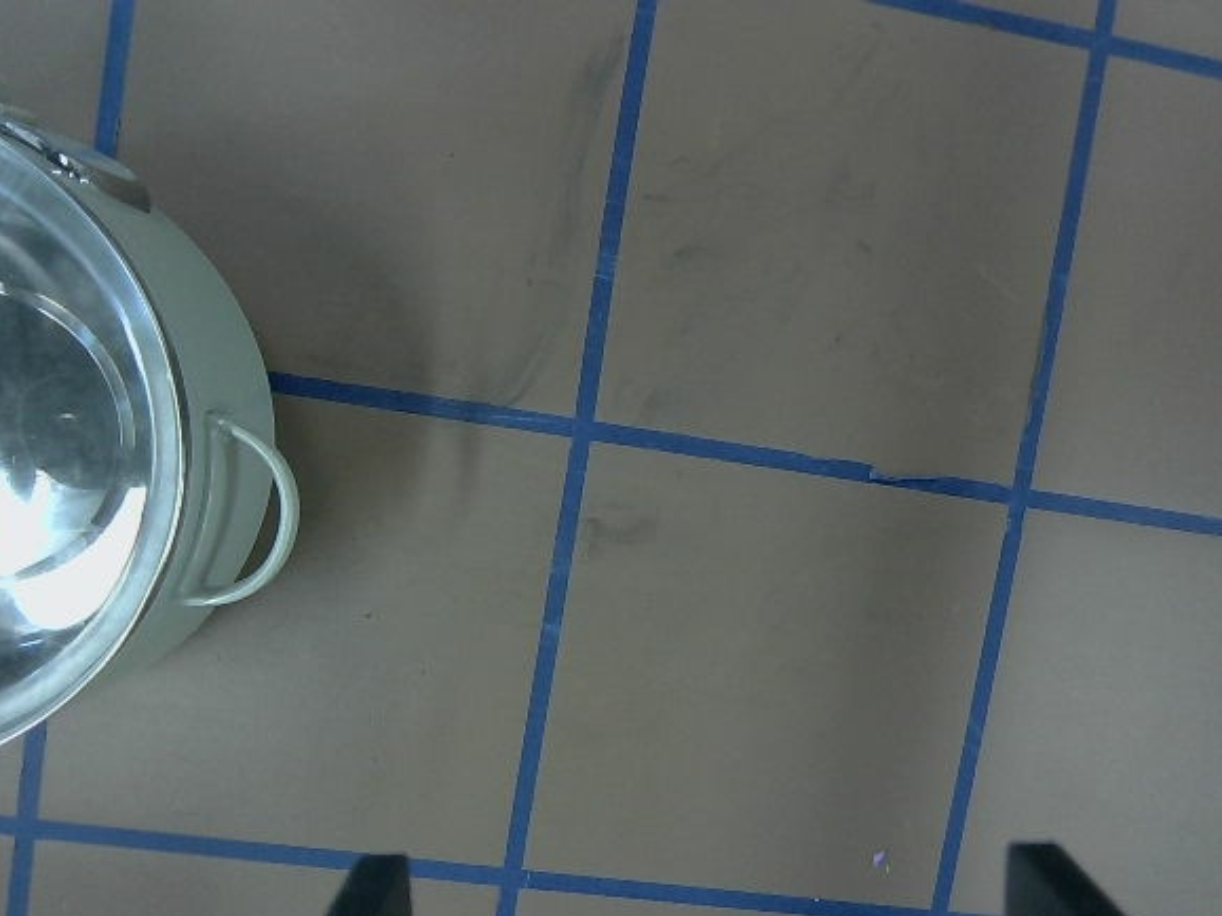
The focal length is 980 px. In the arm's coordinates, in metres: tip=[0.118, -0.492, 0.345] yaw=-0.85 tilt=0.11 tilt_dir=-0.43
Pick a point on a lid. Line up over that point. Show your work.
Lid: pixel (62, 391)
Going straight down, the gripper lands at: (587, 588)
Gap right in the picture ≈ -0.219 m
Gap up in the picture ≈ 0.098 m
Picture right, in the arm's axes = (cos(yaw), sin(yaw)) = (cos(-0.85), sin(-0.85)) = (0.660, -0.751)
Picture up, in the arm's axes = (-sin(yaw), cos(yaw)) = (0.751, 0.660)
Move = gap right × picture right + gap up × picture up = -0.219 × (0.660, -0.751) + 0.098 × (0.751, 0.660) = (-0.071, 0.229) m
New position = tip + move = (0.118, -0.492) + (-0.071, 0.229) = (0.047, -0.263) m
Length of the move = √((-0.071)² + 0.229²) = 0.240 m
Lined up before moving (within 0.02 m)? 0.240 ≥ 0.02, so no
